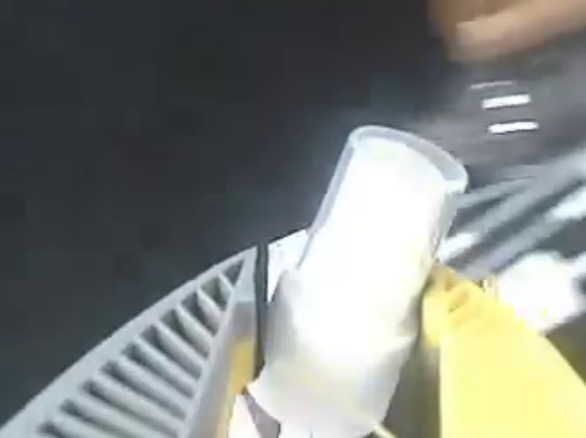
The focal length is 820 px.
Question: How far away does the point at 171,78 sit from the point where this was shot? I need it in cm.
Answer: About 29.6 cm.

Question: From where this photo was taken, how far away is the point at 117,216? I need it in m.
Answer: About 0.303 m.

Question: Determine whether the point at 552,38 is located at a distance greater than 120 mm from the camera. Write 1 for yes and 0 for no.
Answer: 1

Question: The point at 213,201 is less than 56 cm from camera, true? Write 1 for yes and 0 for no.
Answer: 1

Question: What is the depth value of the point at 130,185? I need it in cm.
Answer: About 30.1 cm.

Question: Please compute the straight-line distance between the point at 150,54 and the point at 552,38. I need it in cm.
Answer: About 14.2 cm.

